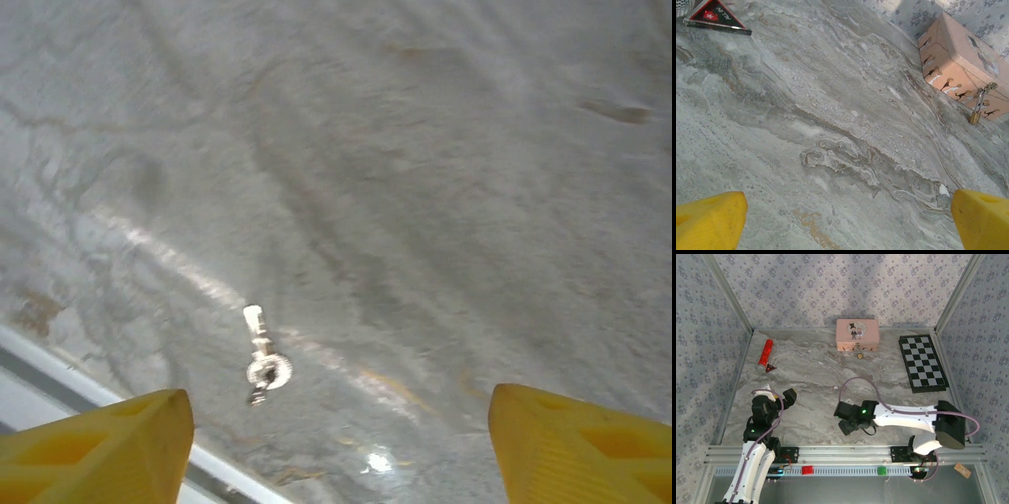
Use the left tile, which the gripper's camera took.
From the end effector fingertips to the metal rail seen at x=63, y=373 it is 5 in.
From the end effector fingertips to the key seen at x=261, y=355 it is 3 in.
